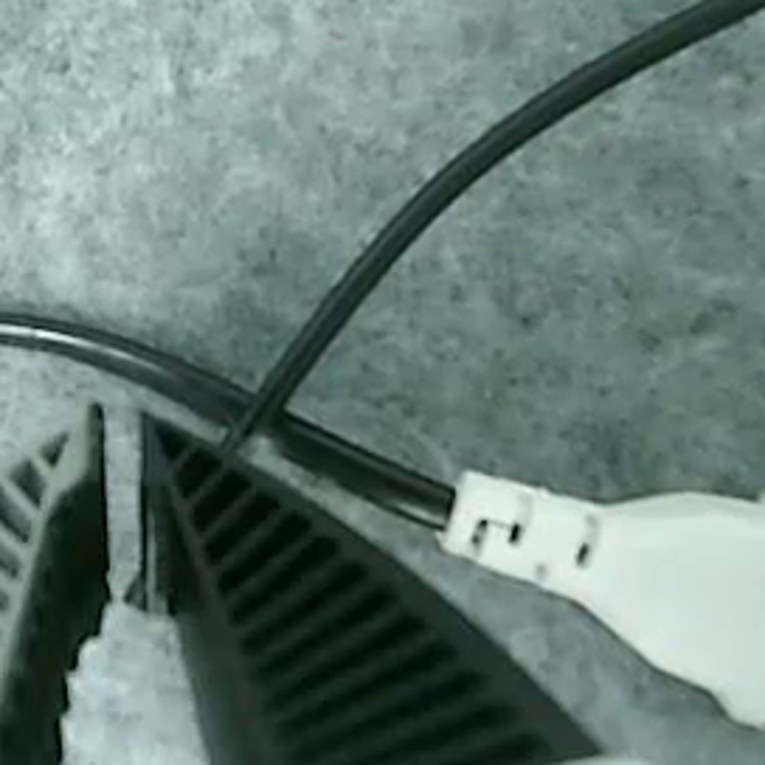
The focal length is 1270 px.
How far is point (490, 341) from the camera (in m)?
0.13
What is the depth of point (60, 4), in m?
0.13
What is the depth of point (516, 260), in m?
0.13
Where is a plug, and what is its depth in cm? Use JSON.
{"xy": [715, 586], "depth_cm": 11.4}
